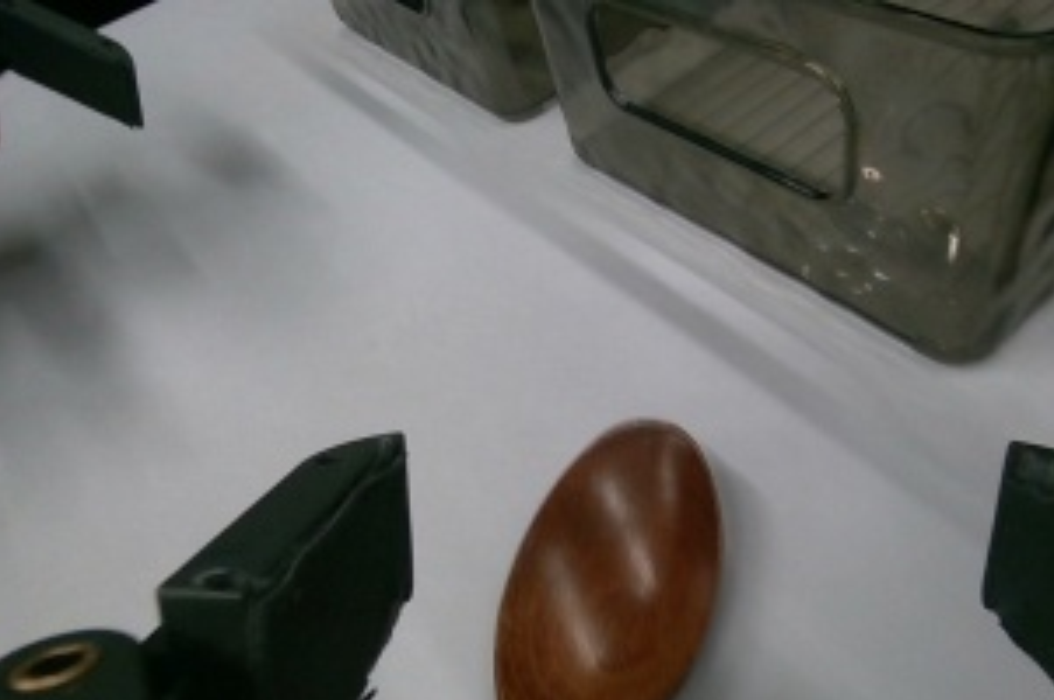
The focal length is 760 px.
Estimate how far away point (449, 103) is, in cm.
29.0
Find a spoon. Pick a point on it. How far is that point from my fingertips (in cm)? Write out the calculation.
Where the fingertips would meet: at (682, 464), depth ≈ 11.2 cm
Spoon: at (611, 589), depth ≈ 14.3 cm
Forward = object depth - fingertip depth = 14.3 - 11.2 = 3.1 cm
Right of the fingertips ≈ -1.1 cm
Down from the fingertips ≈ 2.5 cm
Straight-line distance = √(forward² + right² + down²) = √(3.1² + (-1.1)² + 2.5²) = 4.1 cm
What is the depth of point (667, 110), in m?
0.195
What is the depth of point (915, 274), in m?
0.162
